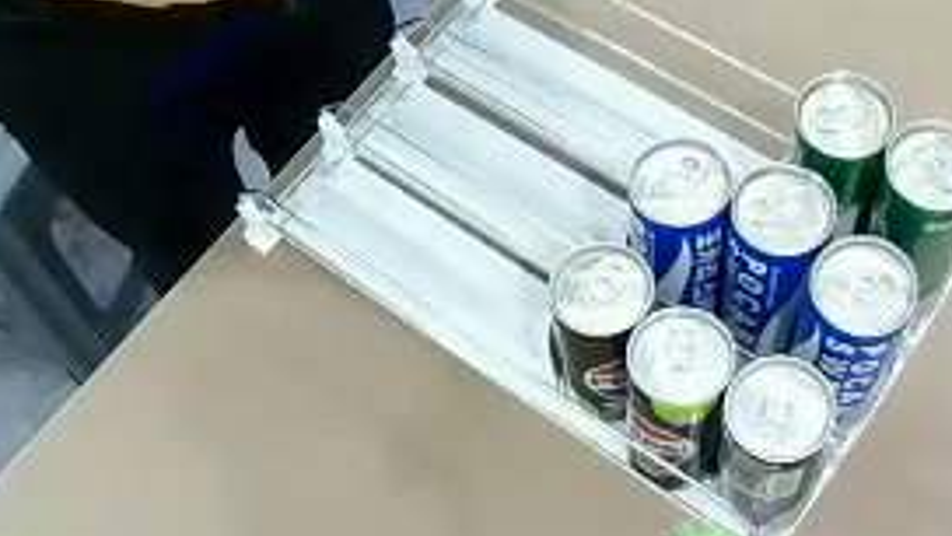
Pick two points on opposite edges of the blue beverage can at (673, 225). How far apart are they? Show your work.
Actual size ≈ 4.5 cm
Edge pixels: (635, 225), (726, 225)
Apparent size = 726 - 635 = 91 px
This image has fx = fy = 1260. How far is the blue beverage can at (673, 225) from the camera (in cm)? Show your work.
Distance from the camera = focal length · actual size / apparent size = 1260 · 4.5 / 91 = 62.3 cm
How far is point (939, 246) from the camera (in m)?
0.59
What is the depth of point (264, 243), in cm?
79.5
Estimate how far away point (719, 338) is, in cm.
57.0
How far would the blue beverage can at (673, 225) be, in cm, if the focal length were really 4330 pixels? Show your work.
Distance from the camera = focal length · actual size / apparent size = 4330 · 4.5 / 91 = 214.1 cm
